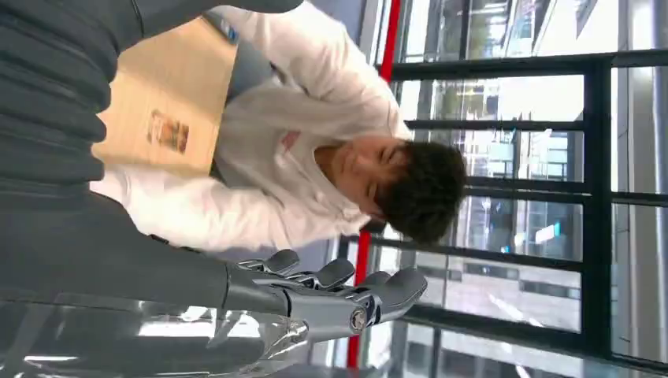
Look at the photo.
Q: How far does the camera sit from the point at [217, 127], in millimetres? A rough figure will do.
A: around 730 mm
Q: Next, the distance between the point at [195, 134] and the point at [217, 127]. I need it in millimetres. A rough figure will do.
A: around 67 mm
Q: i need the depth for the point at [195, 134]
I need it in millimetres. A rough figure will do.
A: around 671 mm
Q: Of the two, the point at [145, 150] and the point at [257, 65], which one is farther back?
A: the point at [257, 65]
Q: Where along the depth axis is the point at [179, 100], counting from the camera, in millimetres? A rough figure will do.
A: around 628 mm
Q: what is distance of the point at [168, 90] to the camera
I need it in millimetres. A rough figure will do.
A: around 604 mm
